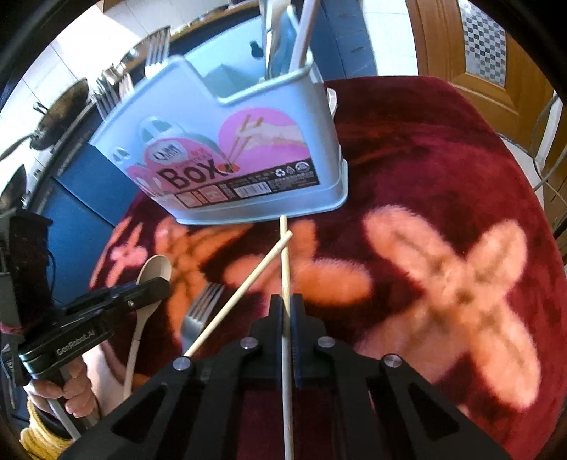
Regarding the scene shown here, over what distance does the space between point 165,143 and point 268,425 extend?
7.32 inches

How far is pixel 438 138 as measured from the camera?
0.158 m

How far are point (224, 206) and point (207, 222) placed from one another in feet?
0.132

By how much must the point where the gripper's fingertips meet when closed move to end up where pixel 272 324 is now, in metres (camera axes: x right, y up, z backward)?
(-0.006, 0.001, 0.037)

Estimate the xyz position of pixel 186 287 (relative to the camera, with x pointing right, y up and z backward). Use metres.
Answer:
(-0.084, -0.036, -0.172)

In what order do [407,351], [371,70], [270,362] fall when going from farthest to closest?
[371,70]
[407,351]
[270,362]

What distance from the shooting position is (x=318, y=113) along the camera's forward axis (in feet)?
0.337

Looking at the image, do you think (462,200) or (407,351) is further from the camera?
(462,200)

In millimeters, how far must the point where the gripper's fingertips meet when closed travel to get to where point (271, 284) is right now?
22

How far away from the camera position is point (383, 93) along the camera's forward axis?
0.223 meters

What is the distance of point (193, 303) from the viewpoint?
0.157 meters

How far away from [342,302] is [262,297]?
0.175 ft

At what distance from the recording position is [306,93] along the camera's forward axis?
89 millimetres

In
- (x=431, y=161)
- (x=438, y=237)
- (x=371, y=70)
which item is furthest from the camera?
(x=371, y=70)

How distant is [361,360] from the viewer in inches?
2.80

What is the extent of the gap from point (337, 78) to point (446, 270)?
1.156m

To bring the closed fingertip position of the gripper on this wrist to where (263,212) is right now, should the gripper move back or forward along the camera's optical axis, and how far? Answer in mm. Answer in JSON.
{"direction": "forward", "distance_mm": 47}

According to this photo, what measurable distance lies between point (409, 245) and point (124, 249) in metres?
0.333

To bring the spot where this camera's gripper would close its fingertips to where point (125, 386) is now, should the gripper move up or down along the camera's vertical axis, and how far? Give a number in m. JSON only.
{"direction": "down", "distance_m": 0.089}

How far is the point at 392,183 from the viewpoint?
0.154m

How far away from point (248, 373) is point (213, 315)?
8.7 cm

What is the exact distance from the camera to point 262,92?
0.086 meters

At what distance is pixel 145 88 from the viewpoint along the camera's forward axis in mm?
76

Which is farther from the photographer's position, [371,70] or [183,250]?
[371,70]

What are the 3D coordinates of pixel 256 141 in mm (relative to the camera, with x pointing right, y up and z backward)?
(-16, 60, -114)

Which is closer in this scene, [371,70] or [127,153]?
[127,153]

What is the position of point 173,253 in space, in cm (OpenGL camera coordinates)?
(-11.3, -0.8, -20.1)
